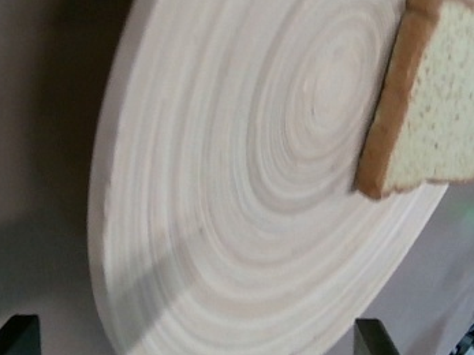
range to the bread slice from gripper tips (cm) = 20.9
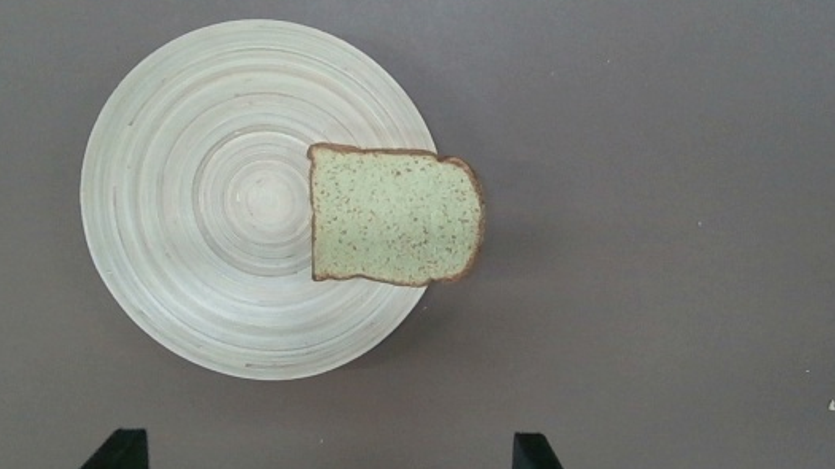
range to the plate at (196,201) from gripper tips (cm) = 39.8
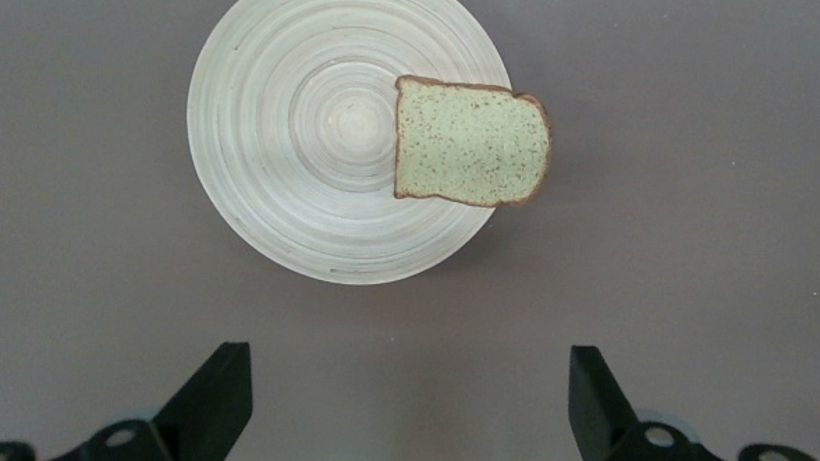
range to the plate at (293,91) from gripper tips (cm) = 38.8
